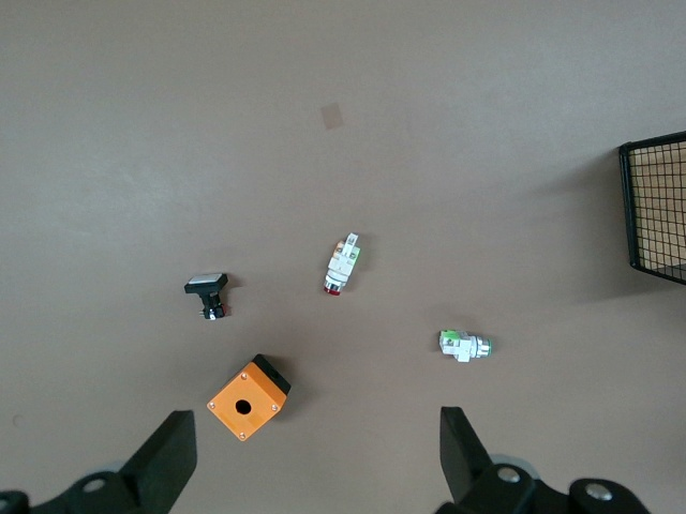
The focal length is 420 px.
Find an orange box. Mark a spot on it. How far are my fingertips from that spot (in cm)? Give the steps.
Where the fingertips would meet: at (320, 418), depth ≈ 16.4 cm
Orange box: at (253, 396), depth ≈ 54.9 cm
Forward = object depth − fingertip depth = 54.9 − 16.4 = 38.5 cm
Right of the fingertips ≈ -11.3 cm
Down from the fingertips ≈ 11.7 cm
Distance = √(forward² + right² + down²) = √(38.5² + (-11.3)² + 11.7²) = 41.8 cm
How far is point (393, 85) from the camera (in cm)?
51.9
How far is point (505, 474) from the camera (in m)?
0.104
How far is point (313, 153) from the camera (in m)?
0.545
